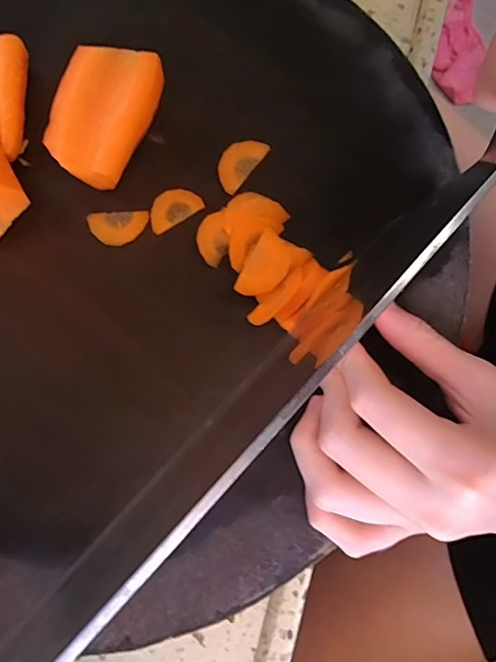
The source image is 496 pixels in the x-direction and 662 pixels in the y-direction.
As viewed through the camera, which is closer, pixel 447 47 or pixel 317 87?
pixel 317 87

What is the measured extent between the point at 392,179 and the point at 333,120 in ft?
0.13

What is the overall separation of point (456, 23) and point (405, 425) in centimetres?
144.9

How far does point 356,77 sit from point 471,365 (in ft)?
0.47

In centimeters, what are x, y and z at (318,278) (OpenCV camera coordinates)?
(2.9, -2.1, 18.6)

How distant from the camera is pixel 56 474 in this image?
193 millimetres

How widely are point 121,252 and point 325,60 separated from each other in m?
0.14

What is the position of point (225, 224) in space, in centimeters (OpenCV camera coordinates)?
(-1.0, -4.7, 20.0)

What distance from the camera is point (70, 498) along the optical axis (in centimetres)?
19.1

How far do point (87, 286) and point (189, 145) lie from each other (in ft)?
0.27

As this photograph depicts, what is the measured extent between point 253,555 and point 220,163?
0.544 ft

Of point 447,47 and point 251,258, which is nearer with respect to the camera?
point 251,258

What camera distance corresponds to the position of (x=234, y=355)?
0.20 meters

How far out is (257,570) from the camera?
184mm

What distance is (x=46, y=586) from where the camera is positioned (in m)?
0.18

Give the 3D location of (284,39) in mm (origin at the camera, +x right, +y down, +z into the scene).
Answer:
(18, -143, 219)

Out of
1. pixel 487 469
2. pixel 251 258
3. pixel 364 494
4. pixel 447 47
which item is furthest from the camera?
pixel 447 47

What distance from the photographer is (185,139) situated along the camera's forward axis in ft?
0.71

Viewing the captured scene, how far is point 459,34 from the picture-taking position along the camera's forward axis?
3.935 ft

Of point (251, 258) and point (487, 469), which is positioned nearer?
point (487, 469)

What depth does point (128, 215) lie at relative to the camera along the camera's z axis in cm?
21.1

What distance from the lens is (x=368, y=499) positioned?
16.5cm

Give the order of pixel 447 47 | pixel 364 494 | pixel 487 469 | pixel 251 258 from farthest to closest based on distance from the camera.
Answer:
pixel 447 47
pixel 251 258
pixel 364 494
pixel 487 469
